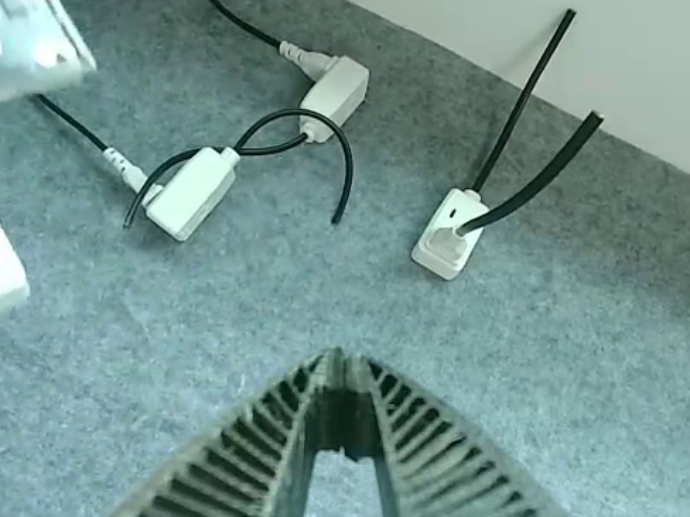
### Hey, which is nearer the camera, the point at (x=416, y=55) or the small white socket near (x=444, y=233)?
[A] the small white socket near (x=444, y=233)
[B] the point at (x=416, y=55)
[A]

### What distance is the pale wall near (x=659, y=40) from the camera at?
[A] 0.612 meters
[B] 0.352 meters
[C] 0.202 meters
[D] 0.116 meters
[B]

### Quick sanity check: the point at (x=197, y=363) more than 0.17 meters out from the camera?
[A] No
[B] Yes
[B]

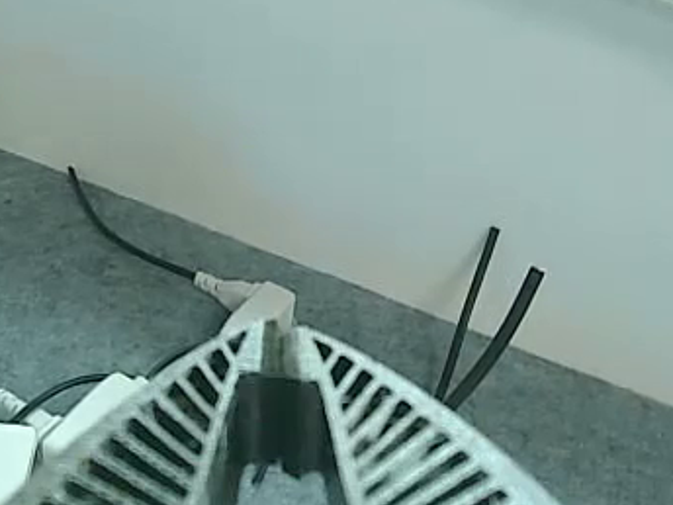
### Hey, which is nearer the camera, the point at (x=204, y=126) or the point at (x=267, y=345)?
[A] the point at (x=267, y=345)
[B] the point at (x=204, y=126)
[A]

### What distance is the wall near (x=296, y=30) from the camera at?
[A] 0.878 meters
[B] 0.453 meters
[B]

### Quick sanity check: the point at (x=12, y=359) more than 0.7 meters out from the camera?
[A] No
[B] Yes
[A]

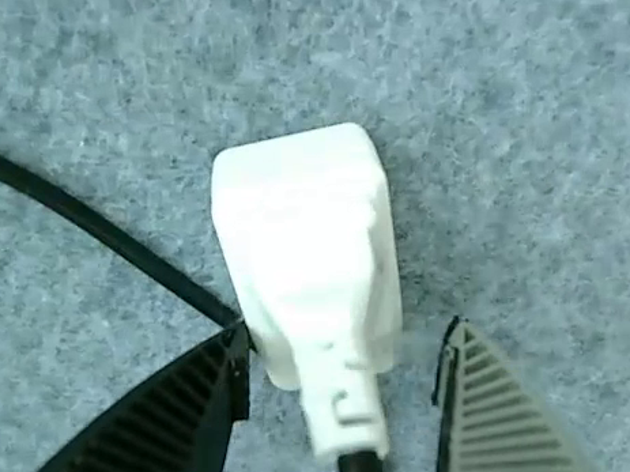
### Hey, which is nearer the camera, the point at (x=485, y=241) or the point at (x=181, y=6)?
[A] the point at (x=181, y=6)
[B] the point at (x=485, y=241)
[A]

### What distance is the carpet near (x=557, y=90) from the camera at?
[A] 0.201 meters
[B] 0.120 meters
[B]

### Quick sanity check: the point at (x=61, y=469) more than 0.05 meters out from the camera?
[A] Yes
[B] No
[A]

